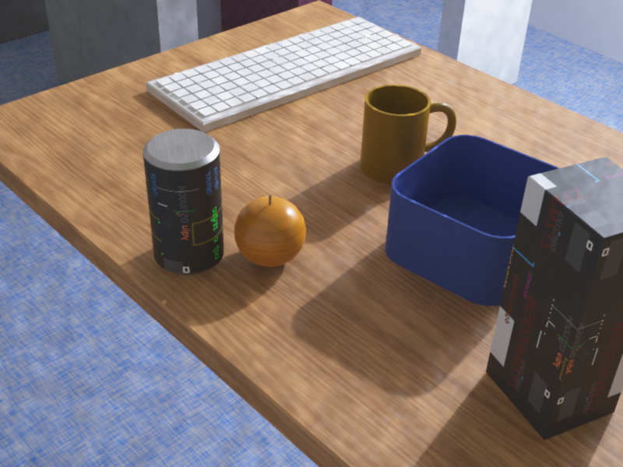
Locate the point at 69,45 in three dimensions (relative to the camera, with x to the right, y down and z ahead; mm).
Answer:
(-813, -632, 2846)

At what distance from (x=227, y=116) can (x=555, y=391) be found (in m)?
0.539

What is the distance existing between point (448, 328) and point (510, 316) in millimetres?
102

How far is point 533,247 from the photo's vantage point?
1.947 feet

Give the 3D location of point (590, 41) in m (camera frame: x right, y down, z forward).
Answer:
(1.094, -0.752, 3.319)

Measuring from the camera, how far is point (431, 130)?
3.315 feet

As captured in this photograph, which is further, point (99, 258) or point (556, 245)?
point (99, 258)

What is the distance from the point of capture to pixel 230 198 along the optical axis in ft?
2.906

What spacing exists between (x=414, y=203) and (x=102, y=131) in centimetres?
41.9

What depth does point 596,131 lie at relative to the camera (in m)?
1.018

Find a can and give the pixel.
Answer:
[184,200]

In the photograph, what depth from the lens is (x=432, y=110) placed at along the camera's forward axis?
90.6 centimetres

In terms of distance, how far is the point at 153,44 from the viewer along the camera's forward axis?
2.434 meters

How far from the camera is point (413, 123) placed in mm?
873

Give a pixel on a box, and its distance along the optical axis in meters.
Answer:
[564, 300], 0.576 meters

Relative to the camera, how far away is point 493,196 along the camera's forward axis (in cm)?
87.1

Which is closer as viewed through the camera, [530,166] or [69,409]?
[530,166]

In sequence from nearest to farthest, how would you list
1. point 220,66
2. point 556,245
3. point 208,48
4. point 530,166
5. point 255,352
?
point 556,245 < point 255,352 < point 530,166 < point 220,66 < point 208,48

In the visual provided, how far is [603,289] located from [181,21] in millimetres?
2050
